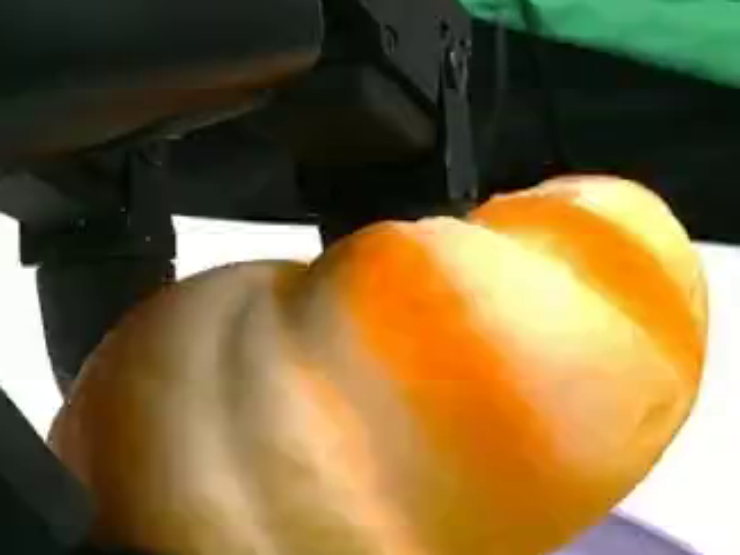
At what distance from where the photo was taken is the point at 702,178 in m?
0.693

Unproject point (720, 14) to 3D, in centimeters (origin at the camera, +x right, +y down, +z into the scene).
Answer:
(24.9, -18.7, 65.0)

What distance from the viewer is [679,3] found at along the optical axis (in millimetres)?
654

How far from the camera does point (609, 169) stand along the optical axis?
687mm

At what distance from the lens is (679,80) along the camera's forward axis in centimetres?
66.5

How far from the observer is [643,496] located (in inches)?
12.56

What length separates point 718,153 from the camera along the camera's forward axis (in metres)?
0.685

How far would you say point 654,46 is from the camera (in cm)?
64.3

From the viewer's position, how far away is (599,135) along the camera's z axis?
0.678 meters

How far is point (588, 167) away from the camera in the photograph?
68.6 cm
